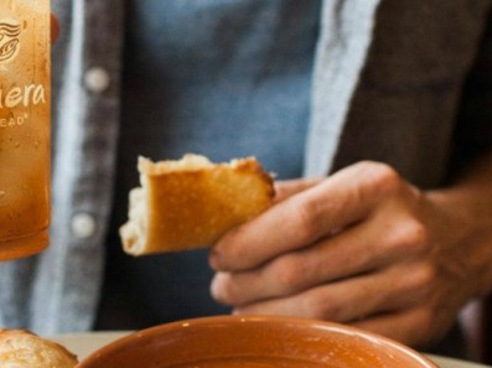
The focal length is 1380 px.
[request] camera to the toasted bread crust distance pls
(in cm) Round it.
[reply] About 60 centimetres.
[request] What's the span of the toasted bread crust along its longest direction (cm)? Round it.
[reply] About 7 centimetres.
